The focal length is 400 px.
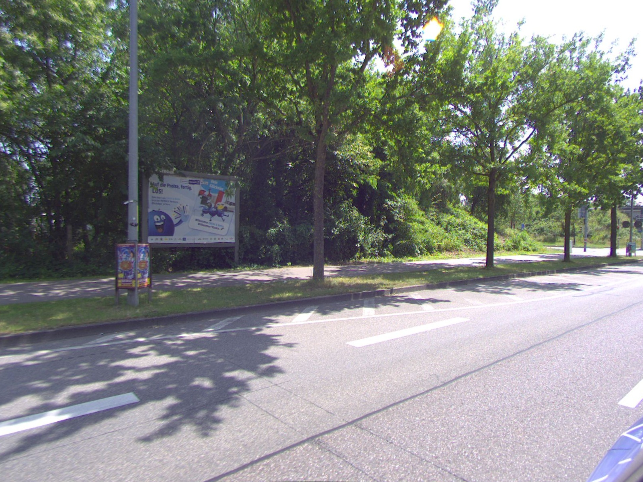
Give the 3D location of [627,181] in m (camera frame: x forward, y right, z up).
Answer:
(24.62, 18.70, 3.51)

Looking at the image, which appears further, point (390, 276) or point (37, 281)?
point (390, 276)

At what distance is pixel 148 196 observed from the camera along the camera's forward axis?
14.5 metres

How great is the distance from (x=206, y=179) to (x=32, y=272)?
658cm

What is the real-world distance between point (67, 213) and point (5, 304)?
8.90 m

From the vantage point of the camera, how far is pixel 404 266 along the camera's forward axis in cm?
1779

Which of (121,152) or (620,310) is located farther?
(121,152)

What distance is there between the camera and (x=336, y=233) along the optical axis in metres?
18.7

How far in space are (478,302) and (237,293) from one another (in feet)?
18.5

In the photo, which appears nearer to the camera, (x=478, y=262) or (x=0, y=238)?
(x=0, y=238)

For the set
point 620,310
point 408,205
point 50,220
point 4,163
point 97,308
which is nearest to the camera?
point 97,308

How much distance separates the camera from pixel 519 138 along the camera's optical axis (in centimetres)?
2066

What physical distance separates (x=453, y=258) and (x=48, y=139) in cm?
1961

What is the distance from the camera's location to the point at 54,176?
41.3 ft

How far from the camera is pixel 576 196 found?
68.2ft

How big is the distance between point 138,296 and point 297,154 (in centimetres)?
1732

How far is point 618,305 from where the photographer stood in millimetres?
9121

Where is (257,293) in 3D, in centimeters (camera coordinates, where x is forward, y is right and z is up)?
(935, -149, -118)

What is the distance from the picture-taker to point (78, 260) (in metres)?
12.5

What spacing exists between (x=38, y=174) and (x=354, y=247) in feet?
44.5

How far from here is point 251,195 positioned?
20.8 metres

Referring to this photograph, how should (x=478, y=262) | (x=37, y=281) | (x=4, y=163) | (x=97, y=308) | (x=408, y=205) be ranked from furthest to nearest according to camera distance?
(x=408, y=205) > (x=478, y=262) > (x=4, y=163) > (x=37, y=281) > (x=97, y=308)

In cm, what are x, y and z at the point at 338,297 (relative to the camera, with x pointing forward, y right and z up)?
(957, 40, -130)
